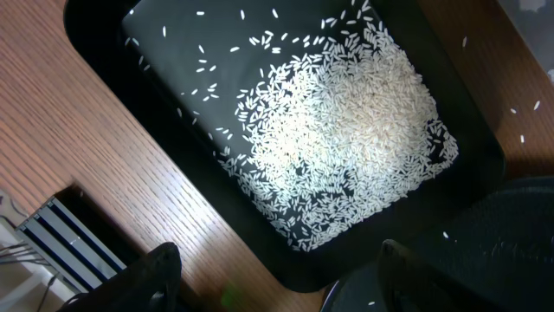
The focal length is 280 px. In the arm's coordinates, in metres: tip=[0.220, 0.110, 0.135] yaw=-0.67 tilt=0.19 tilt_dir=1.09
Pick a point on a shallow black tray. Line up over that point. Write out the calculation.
Shallow black tray: pixel (305, 271)
Spot straight below the gripper: (283, 151)
Offset right in the image ~ 0.021 m
Offset up in the image ~ -0.103 m
Image right, in the arm's axes = (cos(yaw), sin(yaw)) = (cos(-0.67), sin(-0.67)) = (0.784, -0.621)
Image up, in the arm's axes = (-sin(yaw), cos(yaw)) = (0.621, 0.784)
Move = offset right * image right + offset up * image up = 0.021 * (0.784, -0.621) + (-0.103) * (0.621, 0.784) = (-0.047, -0.094) m
New position = tip + move = (0.220, 0.110) + (-0.047, -0.094) = (0.173, 0.016) m
Distance to move = sqrt((-0.047)**2 + (-0.094)**2) = 0.105 m
Lined up already (within 0.02 m)? 0.105 >= 0.02, so no
